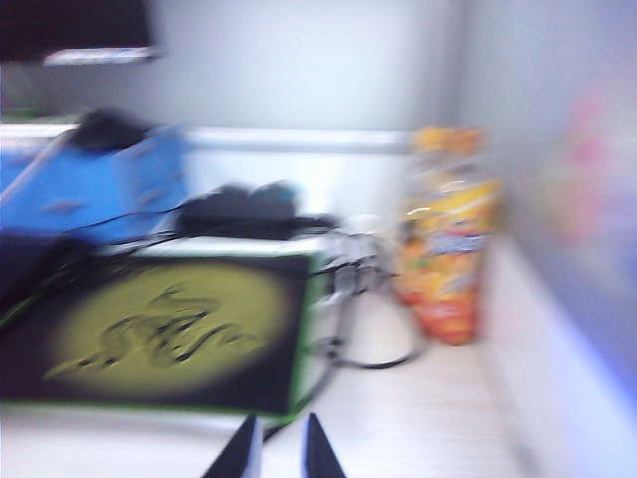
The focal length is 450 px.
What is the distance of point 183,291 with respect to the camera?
0.46 metres

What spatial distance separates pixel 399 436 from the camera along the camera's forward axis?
373mm

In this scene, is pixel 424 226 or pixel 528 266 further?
pixel 424 226

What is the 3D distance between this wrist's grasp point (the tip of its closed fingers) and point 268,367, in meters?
0.27

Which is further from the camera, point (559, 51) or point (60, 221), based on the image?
point (60, 221)

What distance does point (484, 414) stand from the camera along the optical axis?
394mm

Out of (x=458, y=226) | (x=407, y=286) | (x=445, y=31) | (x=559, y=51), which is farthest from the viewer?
(x=445, y=31)

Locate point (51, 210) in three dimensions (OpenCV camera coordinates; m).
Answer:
(-0.334, -0.033, 0.556)

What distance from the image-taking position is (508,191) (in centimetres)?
43.9

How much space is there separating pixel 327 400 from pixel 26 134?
47.0cm

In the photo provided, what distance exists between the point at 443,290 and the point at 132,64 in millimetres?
552

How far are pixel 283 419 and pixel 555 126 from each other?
0.963 ft

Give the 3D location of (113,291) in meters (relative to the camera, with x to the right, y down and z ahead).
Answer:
(-0.213, 0.054, 0.460)

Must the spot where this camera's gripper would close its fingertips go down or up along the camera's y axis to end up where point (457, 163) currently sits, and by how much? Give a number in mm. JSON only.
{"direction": "up", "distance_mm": 111}

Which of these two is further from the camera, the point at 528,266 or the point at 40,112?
the point at 40,112

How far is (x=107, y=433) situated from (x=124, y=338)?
0.252 ft

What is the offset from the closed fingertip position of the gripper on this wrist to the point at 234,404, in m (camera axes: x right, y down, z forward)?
(-0.055, 0.082, 0.228)

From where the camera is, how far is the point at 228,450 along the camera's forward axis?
83mm

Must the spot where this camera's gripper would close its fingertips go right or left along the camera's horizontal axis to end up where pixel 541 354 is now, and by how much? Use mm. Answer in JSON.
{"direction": "right", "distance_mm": 167}

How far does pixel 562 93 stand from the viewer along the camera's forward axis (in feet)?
1.09

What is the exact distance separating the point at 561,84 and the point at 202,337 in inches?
13.64

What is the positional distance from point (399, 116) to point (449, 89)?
0.08 metres

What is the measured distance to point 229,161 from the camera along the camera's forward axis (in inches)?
28.31

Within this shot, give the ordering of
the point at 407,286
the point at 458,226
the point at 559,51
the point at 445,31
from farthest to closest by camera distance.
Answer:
the point at 445,31 → the point at 407,286 → the point at 458,226 → the point at 559,51

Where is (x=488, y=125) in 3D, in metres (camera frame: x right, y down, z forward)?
(0.183, -0.125, 0.508)

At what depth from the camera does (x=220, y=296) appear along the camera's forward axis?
0.45 meters

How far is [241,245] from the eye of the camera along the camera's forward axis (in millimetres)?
554
